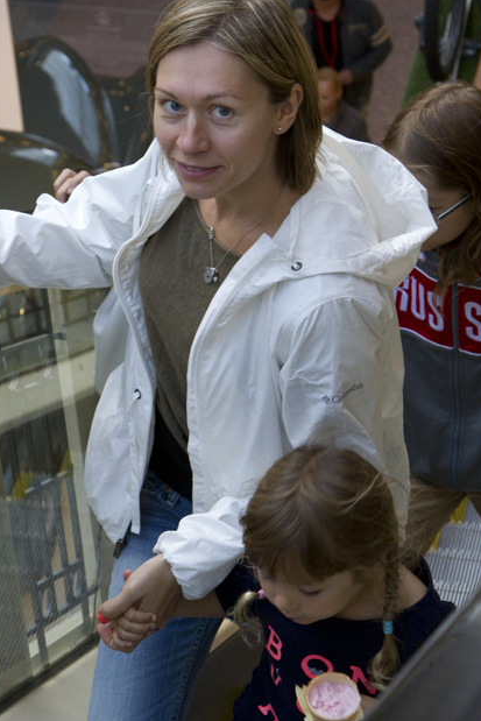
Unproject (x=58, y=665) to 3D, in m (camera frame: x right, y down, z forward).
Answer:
(-0.41, 0.69, 2.62)

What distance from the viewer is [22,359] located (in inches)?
98.1

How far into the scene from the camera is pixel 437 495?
2.43 m

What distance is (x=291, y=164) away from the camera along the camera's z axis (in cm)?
182

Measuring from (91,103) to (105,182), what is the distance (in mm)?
4129

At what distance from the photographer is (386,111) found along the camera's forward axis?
800 centimetres

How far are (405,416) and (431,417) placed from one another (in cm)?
6

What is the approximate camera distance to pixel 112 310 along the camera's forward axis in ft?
6.74

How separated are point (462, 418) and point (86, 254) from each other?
0.82 m

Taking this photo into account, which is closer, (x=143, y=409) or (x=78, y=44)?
(x=143, y=409)

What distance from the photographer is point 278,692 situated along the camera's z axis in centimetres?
186

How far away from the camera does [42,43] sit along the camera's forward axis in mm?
6102

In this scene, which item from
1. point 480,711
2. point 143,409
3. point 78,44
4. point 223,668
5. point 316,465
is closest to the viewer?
point 480,711

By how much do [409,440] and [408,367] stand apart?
149 mm

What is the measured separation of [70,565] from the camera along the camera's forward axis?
2.67 metres

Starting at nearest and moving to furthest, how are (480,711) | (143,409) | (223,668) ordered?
1. (480,711)
2. (143,409)
3. (223,668)

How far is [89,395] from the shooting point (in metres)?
2.66

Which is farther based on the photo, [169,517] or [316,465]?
[169,517]

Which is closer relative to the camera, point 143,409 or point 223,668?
point 143,409

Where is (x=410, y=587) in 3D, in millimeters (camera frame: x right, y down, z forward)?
(259, 346, 1778)

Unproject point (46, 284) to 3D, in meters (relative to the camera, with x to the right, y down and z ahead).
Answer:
(-0.35, -0.13, 2.03)

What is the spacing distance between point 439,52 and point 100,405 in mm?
4608

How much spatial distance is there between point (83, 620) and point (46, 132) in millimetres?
3693
